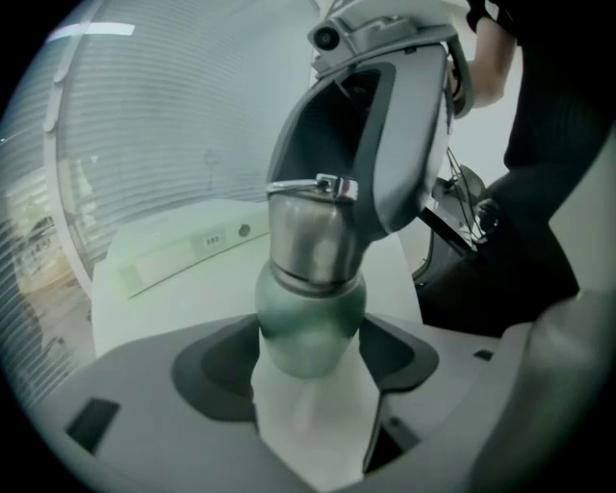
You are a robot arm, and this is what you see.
foreground pick, the point at (346, 372) vs the point at (275, 345)	the point at (275, 345)
the point at (323, 357) distance from lens	73 millimetres
the point at (352, 221) camera distance	52 millimetres
shallower of the point at (314, 347) and the point at (237, 313)	the point at (314, 347)
the point at (270, 377) distance from lens	94 millimetres
